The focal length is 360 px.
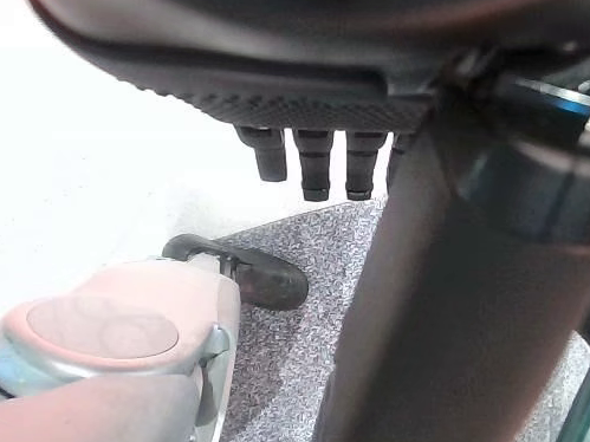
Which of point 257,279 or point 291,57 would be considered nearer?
point 291,57

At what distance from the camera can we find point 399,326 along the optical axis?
0.249ft

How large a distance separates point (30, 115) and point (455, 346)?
0.644m

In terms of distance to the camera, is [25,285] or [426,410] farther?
[25,285]

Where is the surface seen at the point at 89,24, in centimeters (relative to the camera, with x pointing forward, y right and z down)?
(6.6, -3.5, -3.4)

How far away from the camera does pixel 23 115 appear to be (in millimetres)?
545

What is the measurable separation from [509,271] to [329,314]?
0.504 m

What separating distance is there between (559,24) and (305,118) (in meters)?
0.051

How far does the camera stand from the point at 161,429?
167mm

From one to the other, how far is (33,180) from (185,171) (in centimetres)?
20.0

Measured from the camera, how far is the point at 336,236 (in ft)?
1.835

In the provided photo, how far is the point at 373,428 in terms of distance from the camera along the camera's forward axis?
0.288 feet

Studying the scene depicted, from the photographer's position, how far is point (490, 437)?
7.9 centimetres

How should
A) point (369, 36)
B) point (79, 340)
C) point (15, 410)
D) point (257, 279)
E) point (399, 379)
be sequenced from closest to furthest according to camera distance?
point (369, 36) → point (399, 379) → point (15, 410) → point (79, 340) → point (257, 279)

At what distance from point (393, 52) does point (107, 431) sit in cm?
16.3

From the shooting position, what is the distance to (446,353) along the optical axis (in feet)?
0.242

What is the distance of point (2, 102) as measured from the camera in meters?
0.546

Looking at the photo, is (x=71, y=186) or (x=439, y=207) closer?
(x=439, y=207)

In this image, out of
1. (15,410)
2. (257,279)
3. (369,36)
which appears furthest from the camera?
(257,279)

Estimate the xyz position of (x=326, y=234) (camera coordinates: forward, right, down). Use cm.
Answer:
(55.8, 5.0, 2.2)

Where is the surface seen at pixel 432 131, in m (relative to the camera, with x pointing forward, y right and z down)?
(0.060, 0.024, -0.015)

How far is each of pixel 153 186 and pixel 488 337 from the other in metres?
0.541

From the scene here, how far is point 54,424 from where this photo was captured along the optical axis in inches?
5.31
